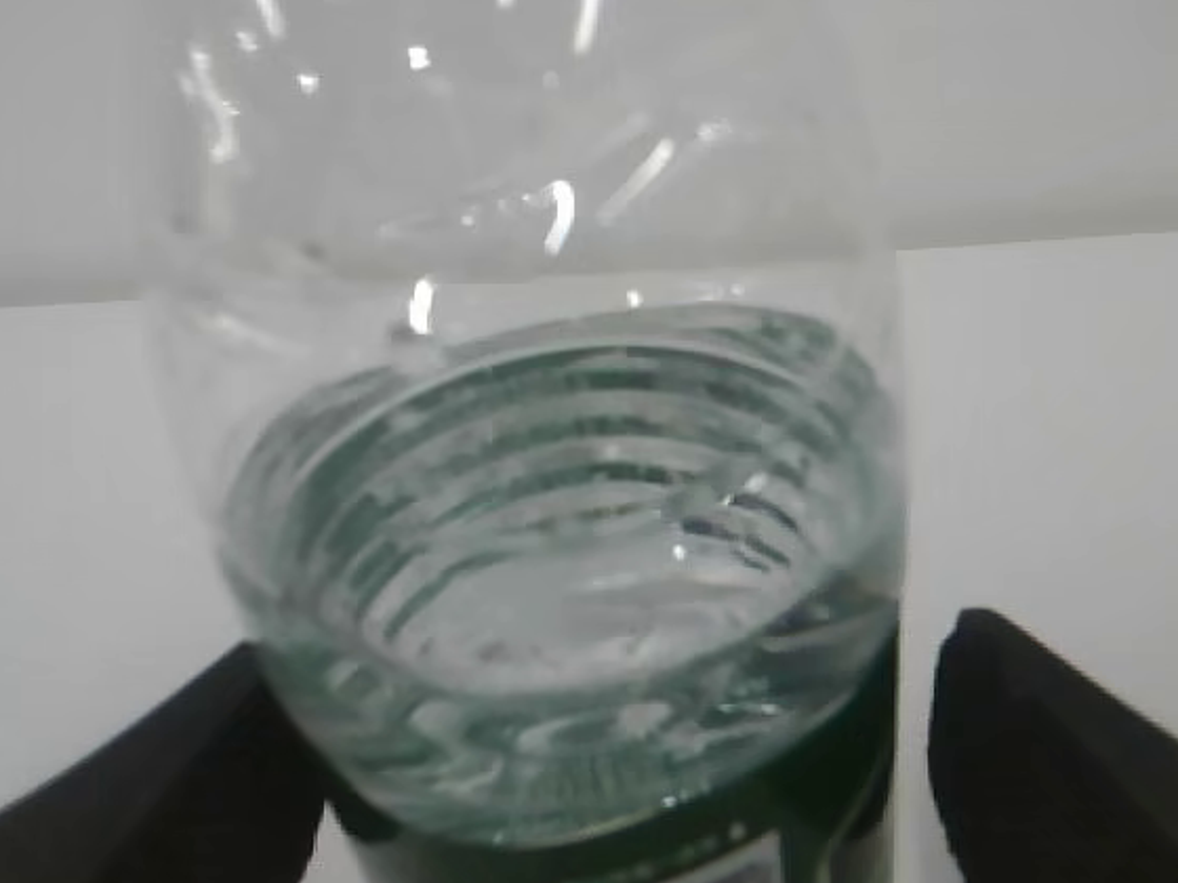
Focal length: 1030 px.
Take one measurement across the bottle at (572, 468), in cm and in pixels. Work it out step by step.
True span ≈ 18.6 cm
Edges: (192, 468), (901, 468)
Span in the image = 901 − 192 = 709 px
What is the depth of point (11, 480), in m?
0.29
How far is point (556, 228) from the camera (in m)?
0.35
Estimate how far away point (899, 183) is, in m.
0.35
